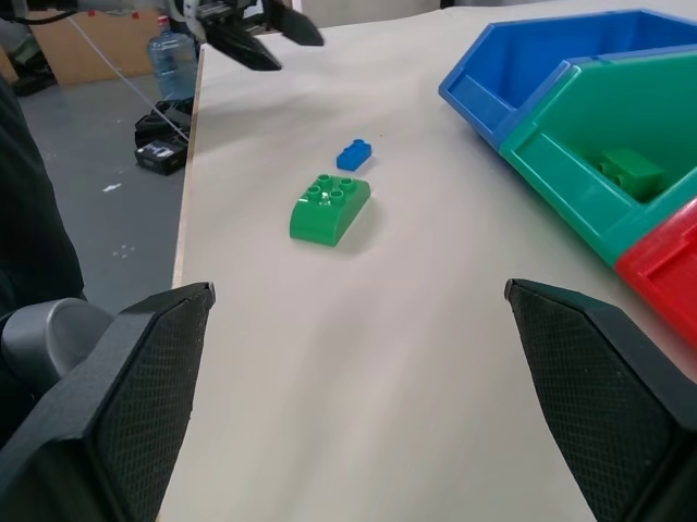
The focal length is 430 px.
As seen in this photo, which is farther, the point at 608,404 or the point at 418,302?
the point at 418,302

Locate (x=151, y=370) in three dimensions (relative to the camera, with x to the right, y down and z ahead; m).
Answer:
(-0.031, 0.018, 0.069)

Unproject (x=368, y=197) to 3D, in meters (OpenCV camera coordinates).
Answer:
(0.018, -0.043, 0.295)

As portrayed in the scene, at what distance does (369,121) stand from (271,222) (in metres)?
0.167

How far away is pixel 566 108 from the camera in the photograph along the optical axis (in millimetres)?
262

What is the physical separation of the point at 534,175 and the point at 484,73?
15.1cm

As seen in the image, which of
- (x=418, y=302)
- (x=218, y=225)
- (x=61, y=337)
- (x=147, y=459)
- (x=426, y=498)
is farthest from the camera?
(x=61, y=337)

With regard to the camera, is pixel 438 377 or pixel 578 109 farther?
pixel 578 109

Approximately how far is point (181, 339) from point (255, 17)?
39.4 cm

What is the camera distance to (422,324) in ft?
0.687

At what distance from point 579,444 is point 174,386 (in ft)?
0.237

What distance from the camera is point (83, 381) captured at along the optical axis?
0.200 feet

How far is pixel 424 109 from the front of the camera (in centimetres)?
40.6

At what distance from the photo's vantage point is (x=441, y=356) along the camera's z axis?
194 mm

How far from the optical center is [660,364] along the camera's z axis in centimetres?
6.4

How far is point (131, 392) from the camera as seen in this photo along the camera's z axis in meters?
0.063

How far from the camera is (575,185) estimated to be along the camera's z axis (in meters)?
0.227

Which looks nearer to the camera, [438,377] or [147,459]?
[147,459]

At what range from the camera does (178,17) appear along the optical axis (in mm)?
371

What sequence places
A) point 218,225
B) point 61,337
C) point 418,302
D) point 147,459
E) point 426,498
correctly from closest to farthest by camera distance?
1. point 147,459
2. point 426,498
3. point 418,302
4. point 218,225
5. point 61,337

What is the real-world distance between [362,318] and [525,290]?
0.127m

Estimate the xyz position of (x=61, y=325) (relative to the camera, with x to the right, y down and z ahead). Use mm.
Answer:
(-253, 59, 382)
